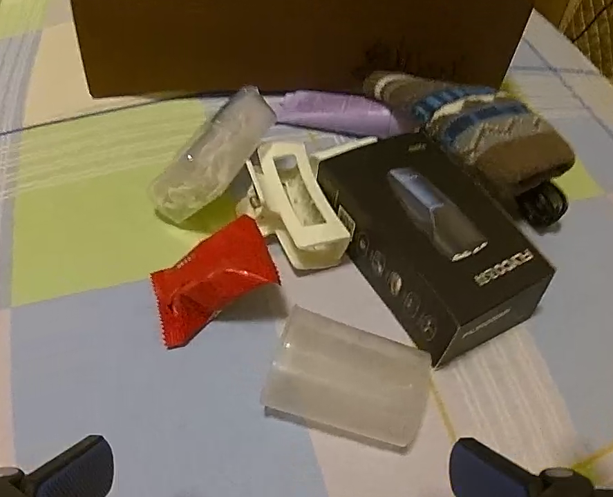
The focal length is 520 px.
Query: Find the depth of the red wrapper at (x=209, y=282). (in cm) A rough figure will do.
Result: Roughly 25 centimetres
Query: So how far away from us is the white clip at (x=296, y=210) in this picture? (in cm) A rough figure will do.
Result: Roughly 29 centimetres
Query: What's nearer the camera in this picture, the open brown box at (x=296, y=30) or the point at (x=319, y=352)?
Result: The point at (x=319, y=352)
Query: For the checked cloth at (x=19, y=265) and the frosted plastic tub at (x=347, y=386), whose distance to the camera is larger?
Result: The checked cloth
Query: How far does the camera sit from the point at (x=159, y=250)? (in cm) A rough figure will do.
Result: Roughly 30 centimetres
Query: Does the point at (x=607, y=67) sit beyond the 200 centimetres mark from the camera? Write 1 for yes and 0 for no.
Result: 0
